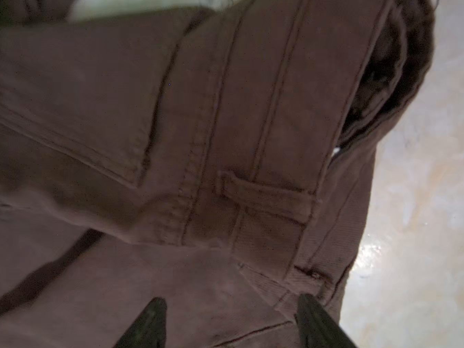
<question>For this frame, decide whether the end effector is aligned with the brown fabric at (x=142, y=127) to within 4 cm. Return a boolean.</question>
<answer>False</answer>
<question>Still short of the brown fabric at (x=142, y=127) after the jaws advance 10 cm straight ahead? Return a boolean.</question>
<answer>False</answer>
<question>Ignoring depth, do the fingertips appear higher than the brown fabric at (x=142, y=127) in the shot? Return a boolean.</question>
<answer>False</answer>
